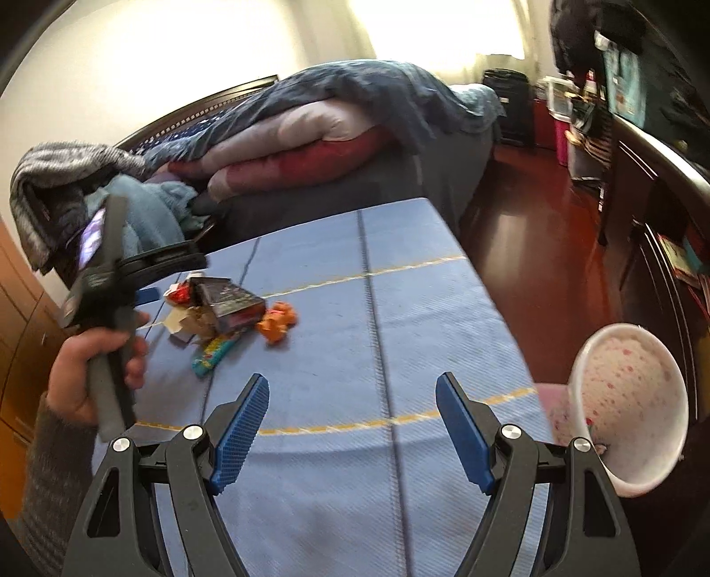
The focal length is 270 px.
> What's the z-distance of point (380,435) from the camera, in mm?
Approximately 168 mm
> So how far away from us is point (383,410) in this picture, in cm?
Approximately 18.0 cm
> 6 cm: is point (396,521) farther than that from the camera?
Yes
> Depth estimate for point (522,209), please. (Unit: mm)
Approximately 1172 mm
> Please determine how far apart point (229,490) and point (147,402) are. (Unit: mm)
Approximately 161 mm
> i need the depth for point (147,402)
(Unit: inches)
Approximately 9.1 in
